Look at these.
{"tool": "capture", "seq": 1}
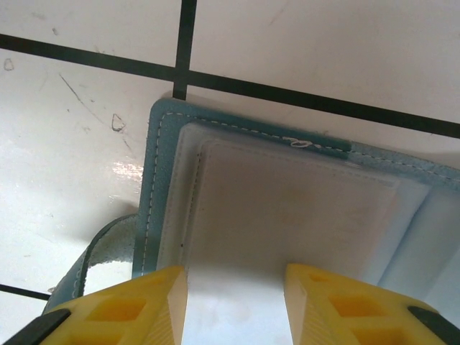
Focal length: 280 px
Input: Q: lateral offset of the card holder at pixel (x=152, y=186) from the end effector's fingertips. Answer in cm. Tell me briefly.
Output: I'd say 2.6 cm to the left.
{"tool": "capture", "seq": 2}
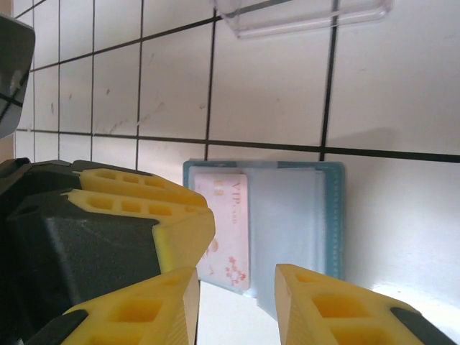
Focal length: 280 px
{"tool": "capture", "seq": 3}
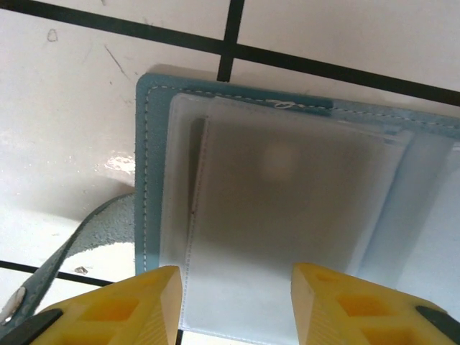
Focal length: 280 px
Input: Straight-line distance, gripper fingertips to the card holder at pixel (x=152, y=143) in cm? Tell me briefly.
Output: About 5.2 cm from the card holder at pixel (x=152, y=143).
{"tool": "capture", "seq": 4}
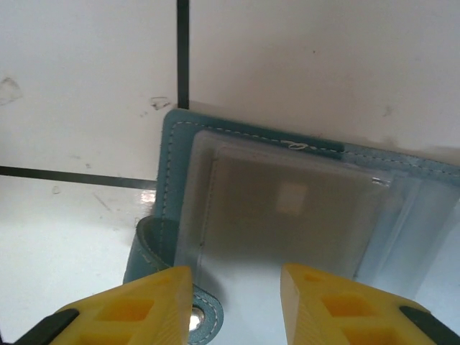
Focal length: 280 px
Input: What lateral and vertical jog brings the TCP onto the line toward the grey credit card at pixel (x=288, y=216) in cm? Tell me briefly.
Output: Correction is 1.7 cm to the right and 1.8 cm up.
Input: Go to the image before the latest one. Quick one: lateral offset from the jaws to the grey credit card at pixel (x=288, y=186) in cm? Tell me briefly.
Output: Around 1.6 cm to the right.
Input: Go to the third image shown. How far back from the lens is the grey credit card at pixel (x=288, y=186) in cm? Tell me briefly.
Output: Roughly 8.8 cm.
